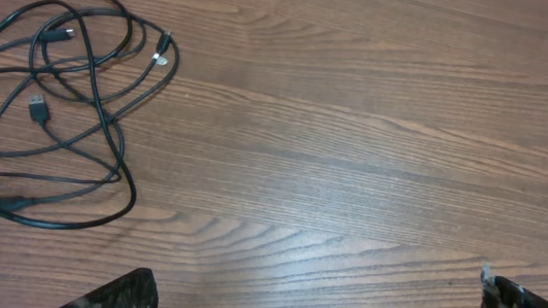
In the approach direction, what's the distance between the fingertips and the black plug near x=38, y=107?
27.0 centimeters
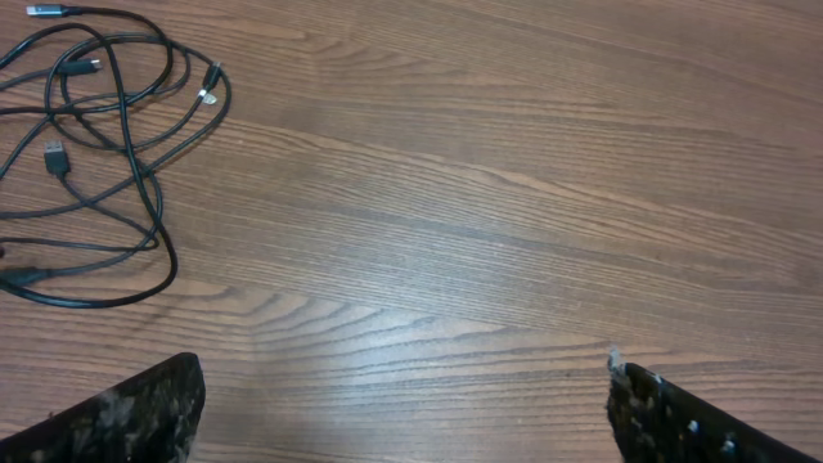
In the approach direction, what's the distance between the fingertips and the black plug near x=55, y=154?
27.3 centimeters
